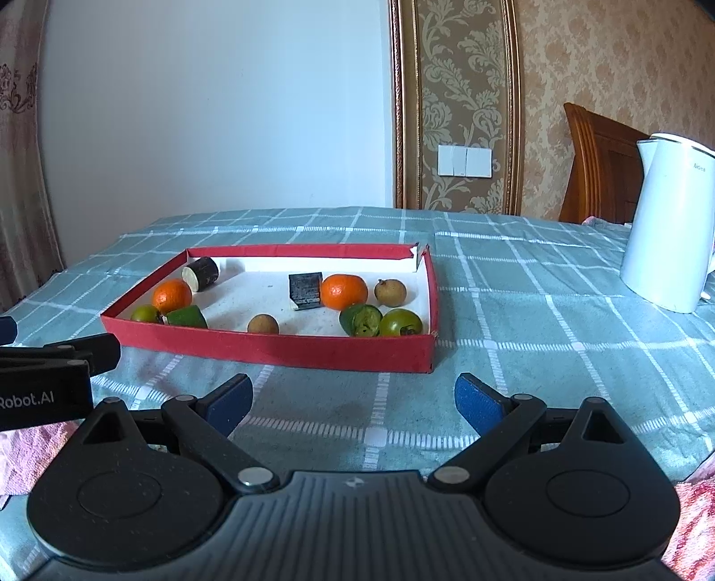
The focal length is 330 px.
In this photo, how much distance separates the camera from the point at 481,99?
79.9 centimetres

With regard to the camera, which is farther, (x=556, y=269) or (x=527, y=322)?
(x=556, y=269)

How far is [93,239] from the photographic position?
0.914 meters

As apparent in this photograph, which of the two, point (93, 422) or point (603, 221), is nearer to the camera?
point (93, 422)

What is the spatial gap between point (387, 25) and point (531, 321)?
2.880ft

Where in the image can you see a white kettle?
[668, 224]

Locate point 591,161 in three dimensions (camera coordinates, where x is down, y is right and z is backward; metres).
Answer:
(-0.457, 0.790, -0.839)

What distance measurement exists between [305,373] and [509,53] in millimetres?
1063

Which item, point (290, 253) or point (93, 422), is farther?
point (290, 253)

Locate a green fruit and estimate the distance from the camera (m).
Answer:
[401, 323], 0.254 m

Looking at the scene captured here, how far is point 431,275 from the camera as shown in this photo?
32.6 centimetres

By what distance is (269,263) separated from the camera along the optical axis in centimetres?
41.4

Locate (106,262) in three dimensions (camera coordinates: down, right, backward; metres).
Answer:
(-0.068, -0.466, -0.501)

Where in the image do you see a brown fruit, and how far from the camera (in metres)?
[390, 292], 0.319 metres

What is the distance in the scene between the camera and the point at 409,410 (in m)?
0.211

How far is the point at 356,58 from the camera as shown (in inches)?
31.06

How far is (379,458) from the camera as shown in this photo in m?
0.179

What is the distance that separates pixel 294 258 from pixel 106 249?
19.93 inches

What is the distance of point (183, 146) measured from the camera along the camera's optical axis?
0.846 metres

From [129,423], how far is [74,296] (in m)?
0.488
